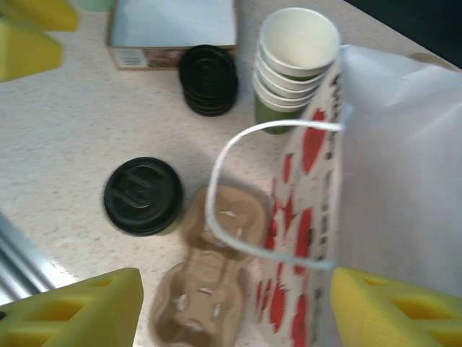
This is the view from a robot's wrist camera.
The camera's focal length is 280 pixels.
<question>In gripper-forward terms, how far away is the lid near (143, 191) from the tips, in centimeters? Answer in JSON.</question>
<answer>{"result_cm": 19.5}</answer>
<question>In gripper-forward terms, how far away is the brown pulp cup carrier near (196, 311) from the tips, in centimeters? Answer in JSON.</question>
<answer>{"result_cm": 18.5}</answer>
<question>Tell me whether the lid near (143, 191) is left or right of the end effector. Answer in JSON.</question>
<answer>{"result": "left"}</answer>
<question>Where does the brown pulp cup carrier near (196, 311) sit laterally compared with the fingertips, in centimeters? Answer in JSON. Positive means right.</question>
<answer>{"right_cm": -4.9}</answer>
